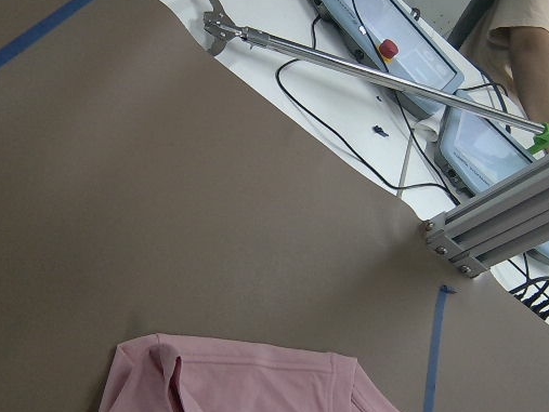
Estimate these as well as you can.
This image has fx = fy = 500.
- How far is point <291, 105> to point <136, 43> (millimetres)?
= 294
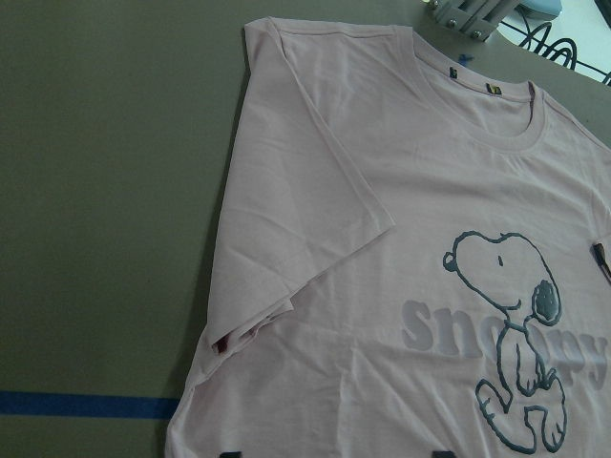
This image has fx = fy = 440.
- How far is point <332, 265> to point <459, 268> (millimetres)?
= 111
